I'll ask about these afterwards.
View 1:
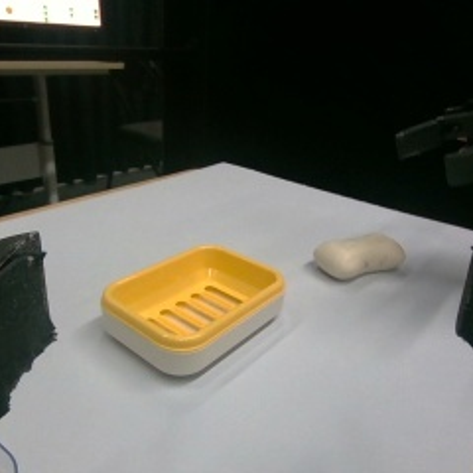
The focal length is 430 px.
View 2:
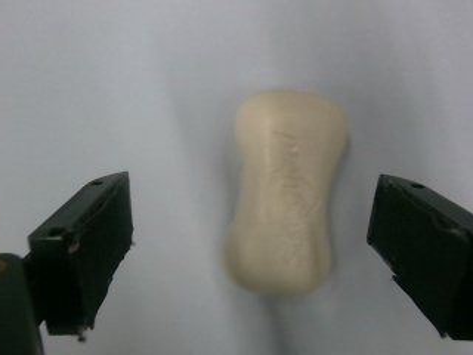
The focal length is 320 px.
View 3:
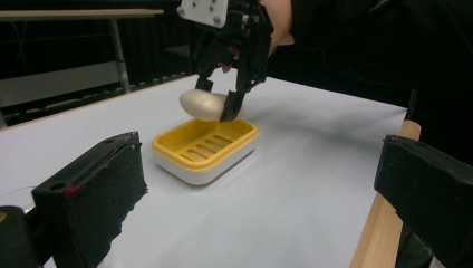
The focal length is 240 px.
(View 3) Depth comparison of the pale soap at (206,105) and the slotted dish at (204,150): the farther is the slotted dish.
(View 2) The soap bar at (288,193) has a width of 4 centimetres.
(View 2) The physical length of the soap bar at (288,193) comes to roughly 9 centimetres.
